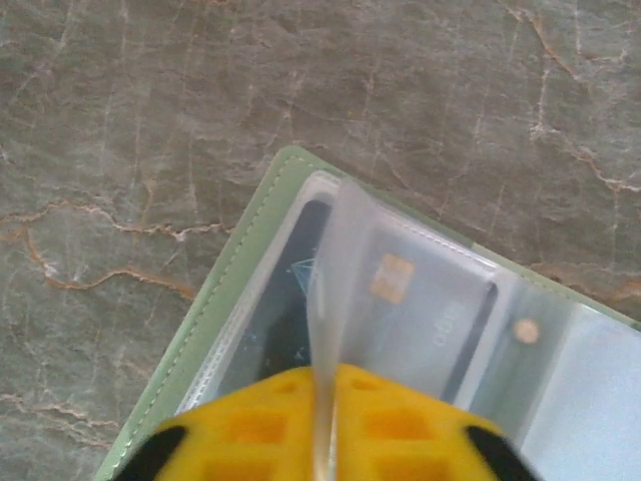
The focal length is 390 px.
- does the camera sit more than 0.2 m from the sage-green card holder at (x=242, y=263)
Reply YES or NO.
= NO
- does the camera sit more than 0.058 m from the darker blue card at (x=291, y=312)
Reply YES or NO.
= YES
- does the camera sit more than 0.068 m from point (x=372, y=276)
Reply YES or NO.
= YES
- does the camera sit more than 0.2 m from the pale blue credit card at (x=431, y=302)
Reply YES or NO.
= NO
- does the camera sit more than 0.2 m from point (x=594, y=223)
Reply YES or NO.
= NO
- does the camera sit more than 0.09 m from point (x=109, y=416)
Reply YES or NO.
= YES
